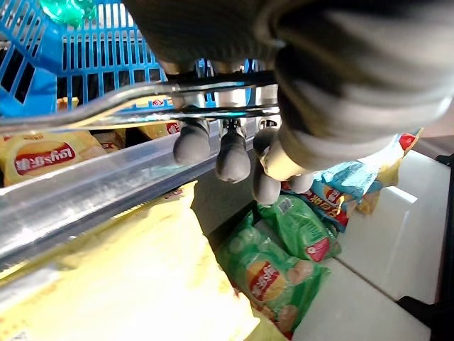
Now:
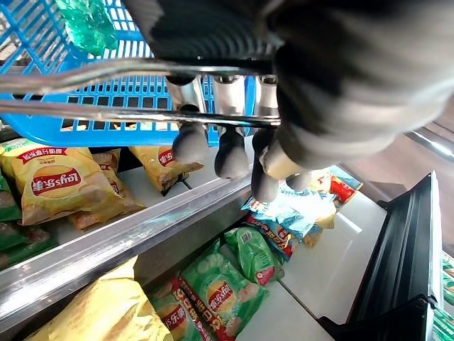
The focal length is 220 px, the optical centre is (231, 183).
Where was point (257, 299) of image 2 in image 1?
[313, 280]
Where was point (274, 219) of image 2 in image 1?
[319, 178]
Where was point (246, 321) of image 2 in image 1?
[304, 309]
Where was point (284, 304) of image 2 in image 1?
[348, 285]
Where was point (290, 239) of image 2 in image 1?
[344, 202]
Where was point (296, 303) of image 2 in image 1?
[364, 283]
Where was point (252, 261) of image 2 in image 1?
[297, 234]
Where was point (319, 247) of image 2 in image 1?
[378, 214]
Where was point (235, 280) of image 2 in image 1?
[279, 259]
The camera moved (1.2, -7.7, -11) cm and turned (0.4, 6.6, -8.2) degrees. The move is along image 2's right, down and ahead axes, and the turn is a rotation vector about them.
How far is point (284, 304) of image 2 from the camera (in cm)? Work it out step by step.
Match in image 1: (348, 285)
Lens distortion: small
With the camera's turn undone = (348, 285) rotated by (-0.4, -6.6, 8.2) degrees = (303, 295)
Shift in x = 303 - 284 = 19 px
Pixels from centre = 303 - 231 = 72 px
Depth = (focal length * move right - pixels from centre * move ahead) / shift = (220 * 1.2 - 72 * (-11)) / 19 = (264 - (-792)) / 19 = 1056 / 19 = 55.6 cm
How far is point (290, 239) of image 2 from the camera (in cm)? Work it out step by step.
Match in image 1: (344, 202)
Lens distortion: small
With the camera's turn undone = (344, 202) rotated by (-0.4, -6.6, 8.2) degrees = (310, 216)
Shift in y = 216 - 239 = -23 px
Pixels from centre = 216 - 183 = 33 px
Depth = (focal length * move down - pixels from centre * move ahead) / shift = (220 * (-7.7) - 33 * (-11)) / (-23) = (-1694 - (-363)) / (-23) = -1331 / (-23) = 57.9 cm
